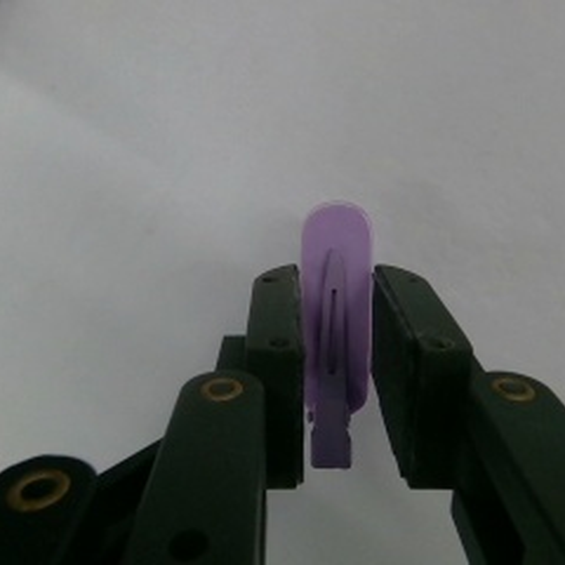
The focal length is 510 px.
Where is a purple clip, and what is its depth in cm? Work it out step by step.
Pixel: (335, 253)
Opposite edges: (336, 203), (336, 467)
Apparent size = 467 - 203 = 264 px
Physical size ≈ 4.7 cm
Distance = focal length · physical size / apparent size = 510 · 4.7 / 264 = 9.1 cm
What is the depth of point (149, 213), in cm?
13.9
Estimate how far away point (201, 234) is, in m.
0.138
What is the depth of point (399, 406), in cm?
8.0
